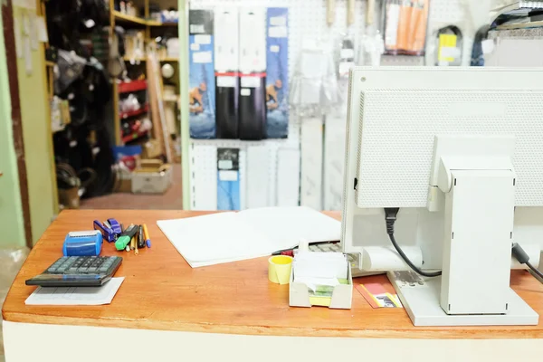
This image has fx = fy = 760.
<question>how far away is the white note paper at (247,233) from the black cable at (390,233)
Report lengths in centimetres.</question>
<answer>It comes to 42.4 centimetres.</answer>
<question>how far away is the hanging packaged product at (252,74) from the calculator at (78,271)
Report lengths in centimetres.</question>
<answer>It comes to 131.4 centimetres.</answer>
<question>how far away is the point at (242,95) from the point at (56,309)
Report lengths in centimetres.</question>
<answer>It comes to 137.2 centimetres.</answer>
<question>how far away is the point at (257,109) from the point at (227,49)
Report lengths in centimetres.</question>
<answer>It comes to 22.4 centimetres.</answer>
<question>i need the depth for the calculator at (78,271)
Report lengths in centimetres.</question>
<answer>The calculator at (78,271) sits about 137.8 centimetres away.</answer>
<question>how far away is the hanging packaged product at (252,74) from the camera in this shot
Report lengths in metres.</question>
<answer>I'd estimate 2.547 metres.</answer>
